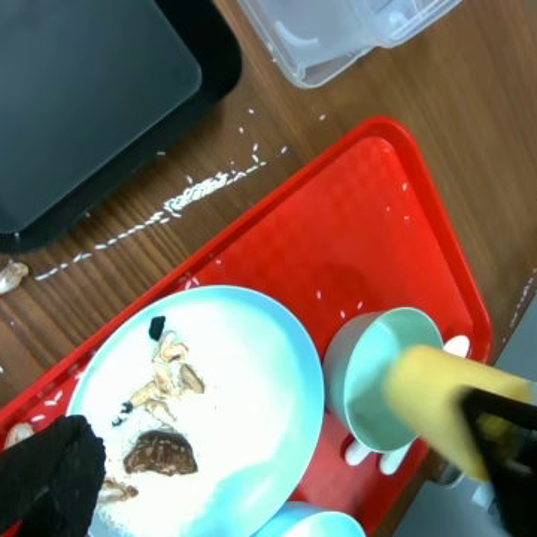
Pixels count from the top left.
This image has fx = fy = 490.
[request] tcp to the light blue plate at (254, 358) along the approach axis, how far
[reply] 21.7 cm
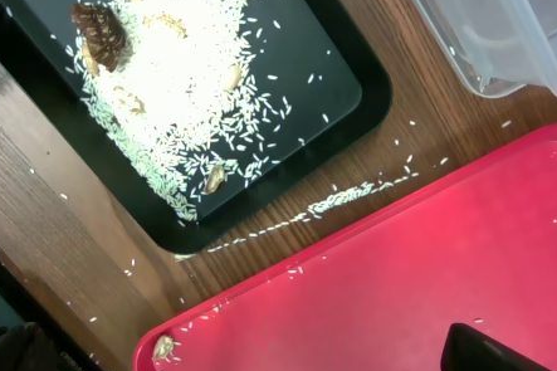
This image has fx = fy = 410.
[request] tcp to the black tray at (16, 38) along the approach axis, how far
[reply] 23.0 cm
